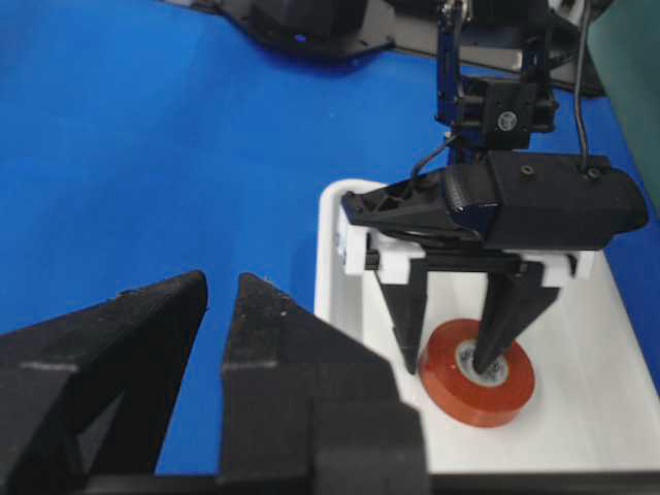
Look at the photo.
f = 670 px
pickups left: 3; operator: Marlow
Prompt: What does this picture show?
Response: A black robotic gripper is positioned over a round red object with a pale centre in a white tray on a blue surface, with dark gripper jaws in the foreground.

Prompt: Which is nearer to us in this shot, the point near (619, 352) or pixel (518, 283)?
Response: That's pixel (518, 283).

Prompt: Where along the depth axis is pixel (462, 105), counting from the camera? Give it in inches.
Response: Around 13.3 inches.

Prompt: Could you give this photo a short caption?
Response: A black robot gripper reaches for a round red object in a white tray.

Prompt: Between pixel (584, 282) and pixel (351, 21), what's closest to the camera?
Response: That's pixel (584, 282).

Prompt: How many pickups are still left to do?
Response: 3 pickups

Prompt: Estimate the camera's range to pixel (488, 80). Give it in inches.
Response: Pixel (488, 80) sits about 13.1 inches away.

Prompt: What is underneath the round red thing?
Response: A white tray

